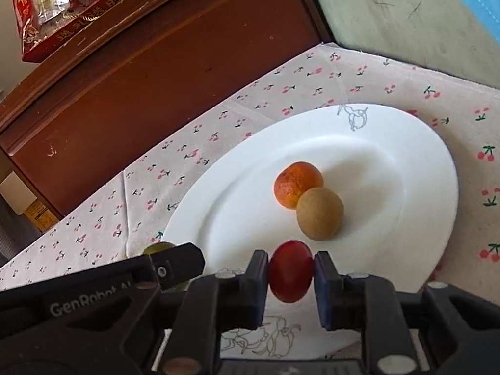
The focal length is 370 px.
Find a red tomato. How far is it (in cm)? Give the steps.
Position in the image: (292, 267)
Edges: (290, 240), (290, 302)
Span in the image = 302 - 240 = 62 px
Actual span ≈ 2.5 cm
Distance from the camera = focal length × actual span / span in the image = 370 × 2.5 / 62 = 14.9 cm
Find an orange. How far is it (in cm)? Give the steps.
Position in the image: (300, 176)
Edges: (277, 199), (316, 167)
Span in the image = √((316 - 277)² + (199 - 167)²) = 50 px
Actual span ≈ 3.1 cm
Distance from the camera = focal length × actual span / span in the image = 370 × 3.1 / 50 = 22.9 cm
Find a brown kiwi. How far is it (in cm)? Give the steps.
Position in the image: (319, 210)
Edges: (320, 187), (320, 240)
Span in the image = 240 - 187 = 53 px
Actual span ≈ 2.9 cm
Distance from the camera = focal length × actual span / span in the image = 370 × 2.9 / 53 = 20.2 cm
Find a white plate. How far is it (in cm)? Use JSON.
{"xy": [390, 168], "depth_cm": 22.0}
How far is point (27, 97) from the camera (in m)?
0.341
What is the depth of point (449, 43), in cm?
23.6
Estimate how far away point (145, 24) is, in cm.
36.4
